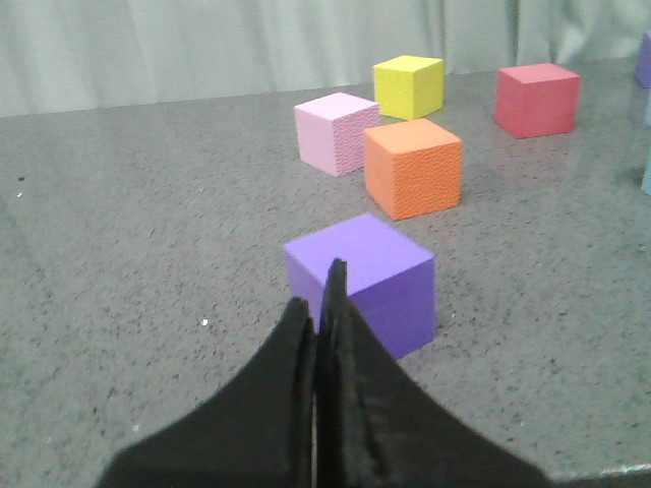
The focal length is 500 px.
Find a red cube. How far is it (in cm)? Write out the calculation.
Location: (536, 104)
Edge pixels: (534, 136), (540, 64)
Apparent span = √((540 − 534)² + (136 − 64)²) = 72 px
Real span ≈ 8.0 cm
Depth = focal length × real span / apparent span = 500 × 8.0 / 72 = 55.6 cm
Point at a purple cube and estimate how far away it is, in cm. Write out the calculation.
Location: (390, 268)
Edge pixels: (284, 246), (434, 306)
Apparent span = √((434 − 284)² + (306 − 246)²) = 162 px
Real span ≈ 8.8 cm
Depth = focal length × real span / apparent span = 500 × 8.8 / 162 = 27.2 cm
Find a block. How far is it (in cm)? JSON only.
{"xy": [333, 121], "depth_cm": 45.7}
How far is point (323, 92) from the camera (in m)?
0.752
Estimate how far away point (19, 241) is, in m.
0.426
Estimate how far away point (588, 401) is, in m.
0.244
